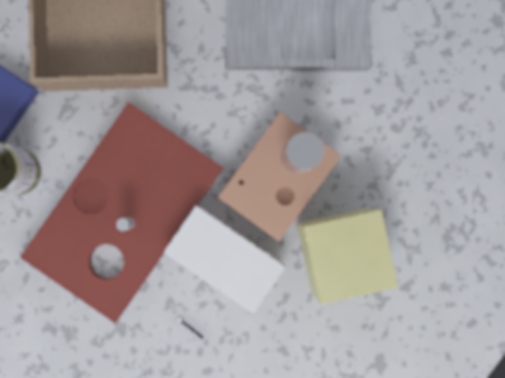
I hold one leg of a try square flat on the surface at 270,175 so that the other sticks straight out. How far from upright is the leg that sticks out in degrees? approx. 0°
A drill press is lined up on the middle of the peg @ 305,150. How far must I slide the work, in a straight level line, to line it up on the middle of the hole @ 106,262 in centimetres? approx. 18.5 cm
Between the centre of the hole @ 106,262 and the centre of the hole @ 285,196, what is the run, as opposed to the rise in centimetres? approx. 16.2 cm
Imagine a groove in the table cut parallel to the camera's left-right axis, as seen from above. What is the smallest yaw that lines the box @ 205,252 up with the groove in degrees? approx. 34°
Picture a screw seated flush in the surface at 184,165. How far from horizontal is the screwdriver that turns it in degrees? approx. 90°
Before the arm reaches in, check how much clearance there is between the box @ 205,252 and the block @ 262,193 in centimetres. approx. 1.4 cm
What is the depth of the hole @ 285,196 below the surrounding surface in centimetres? approx. 0.8 cm
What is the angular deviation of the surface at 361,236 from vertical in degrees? approx. 90°
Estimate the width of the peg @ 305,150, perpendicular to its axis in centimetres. approx. 2.7 cm
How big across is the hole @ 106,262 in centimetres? approx. 3.0 cm
